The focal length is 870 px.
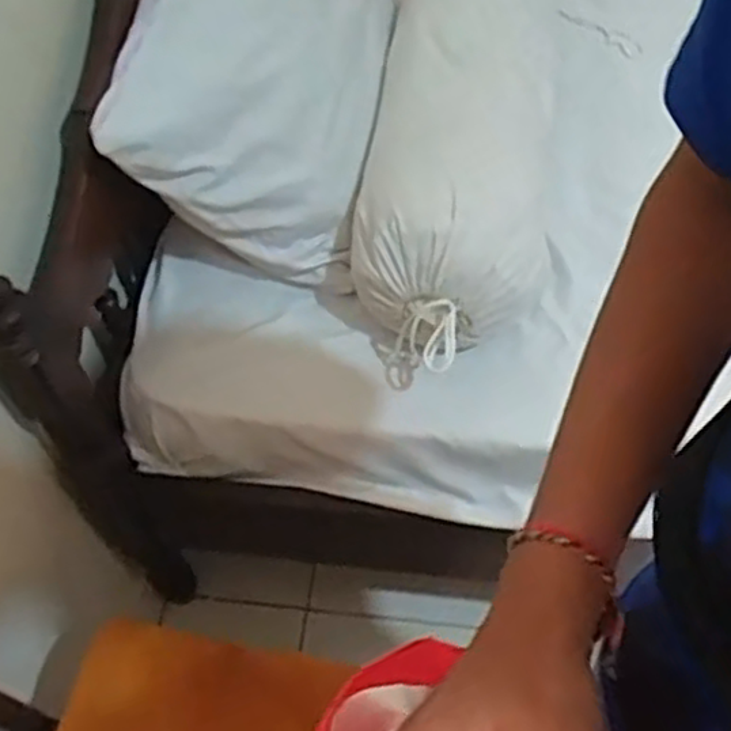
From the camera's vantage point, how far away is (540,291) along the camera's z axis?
92.4 centimetres

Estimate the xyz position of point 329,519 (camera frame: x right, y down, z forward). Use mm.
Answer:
(-42, 178, 1044)

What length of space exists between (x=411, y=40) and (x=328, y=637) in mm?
859

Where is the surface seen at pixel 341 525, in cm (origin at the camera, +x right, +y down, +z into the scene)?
(-2.7, 18.5, 104.6)

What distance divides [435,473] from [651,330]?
23.10 inches

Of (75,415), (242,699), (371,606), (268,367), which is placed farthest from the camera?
(371,606)

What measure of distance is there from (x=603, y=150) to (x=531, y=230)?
0.343 metres

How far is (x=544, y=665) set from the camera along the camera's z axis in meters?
0.332

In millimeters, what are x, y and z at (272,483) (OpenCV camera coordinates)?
(-107, 134, 1027)

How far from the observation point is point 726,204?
15.84 inches

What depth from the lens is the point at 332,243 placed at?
1.007 m

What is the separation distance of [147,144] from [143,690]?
1.642ft

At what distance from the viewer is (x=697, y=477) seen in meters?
0.390

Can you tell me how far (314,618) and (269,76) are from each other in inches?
31.46

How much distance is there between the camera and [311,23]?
1026 mm

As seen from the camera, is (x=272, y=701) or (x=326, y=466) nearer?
(x=272, y=701)

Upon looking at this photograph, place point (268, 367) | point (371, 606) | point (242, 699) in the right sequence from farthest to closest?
point (371, 606)
point (268, 367)
point (242, 699)

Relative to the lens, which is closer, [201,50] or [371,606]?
[201,50]

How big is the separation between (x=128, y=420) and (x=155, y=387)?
0.333ft

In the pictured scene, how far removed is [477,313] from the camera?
2.955 ft

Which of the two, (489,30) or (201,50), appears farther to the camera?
(489,30)

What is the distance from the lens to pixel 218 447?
3.255 ft

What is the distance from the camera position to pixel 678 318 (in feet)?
1.301
